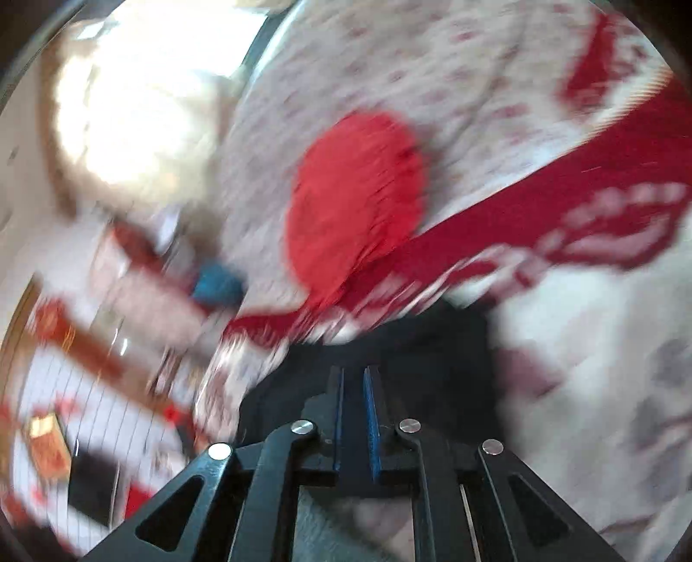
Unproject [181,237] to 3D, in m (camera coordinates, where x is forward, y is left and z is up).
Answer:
(1.278, 0.949, 0.393)

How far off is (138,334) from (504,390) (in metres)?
2.246

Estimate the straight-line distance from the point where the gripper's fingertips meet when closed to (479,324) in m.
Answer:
0.094

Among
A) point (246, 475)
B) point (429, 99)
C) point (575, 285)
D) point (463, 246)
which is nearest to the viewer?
point (246, 475)

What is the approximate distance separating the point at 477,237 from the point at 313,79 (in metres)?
0.531

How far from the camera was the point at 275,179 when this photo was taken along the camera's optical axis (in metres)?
0.679

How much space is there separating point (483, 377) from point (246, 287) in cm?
122.9

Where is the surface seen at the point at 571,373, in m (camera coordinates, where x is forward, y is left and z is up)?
(0.089, -0.105, -0.032)

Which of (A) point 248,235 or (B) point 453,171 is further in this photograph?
(A) point 248,235

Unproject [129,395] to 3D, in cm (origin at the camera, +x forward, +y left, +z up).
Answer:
(131.3, 151.2, -62.3)

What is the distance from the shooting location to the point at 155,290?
1.438 meters

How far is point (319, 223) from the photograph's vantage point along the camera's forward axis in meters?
0.446

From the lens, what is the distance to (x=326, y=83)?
42.3cm

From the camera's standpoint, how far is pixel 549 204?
13.7 cm

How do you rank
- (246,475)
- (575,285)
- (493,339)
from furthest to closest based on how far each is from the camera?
1. (493,339)
2. (575,285)
3. (246,475)

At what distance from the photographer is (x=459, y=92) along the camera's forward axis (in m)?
0.299

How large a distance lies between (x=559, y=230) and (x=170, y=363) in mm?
1939

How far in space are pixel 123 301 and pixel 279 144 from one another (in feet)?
5.590

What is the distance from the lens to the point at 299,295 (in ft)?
2.417

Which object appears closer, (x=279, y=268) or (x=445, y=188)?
(x=445, y=188)

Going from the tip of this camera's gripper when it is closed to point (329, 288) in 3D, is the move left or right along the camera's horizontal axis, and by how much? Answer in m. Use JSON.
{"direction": "left", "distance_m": 0.032}

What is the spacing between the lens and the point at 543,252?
131 mm

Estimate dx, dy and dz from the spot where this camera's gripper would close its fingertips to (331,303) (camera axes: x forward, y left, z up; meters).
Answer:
(0.292, 0.027, 0.041)

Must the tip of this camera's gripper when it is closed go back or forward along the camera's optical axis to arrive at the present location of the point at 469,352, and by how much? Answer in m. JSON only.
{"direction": "forward", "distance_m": 0.026}

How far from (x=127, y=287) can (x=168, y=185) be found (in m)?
0.804

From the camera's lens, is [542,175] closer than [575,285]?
No

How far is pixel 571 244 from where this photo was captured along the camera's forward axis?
111 millimetres
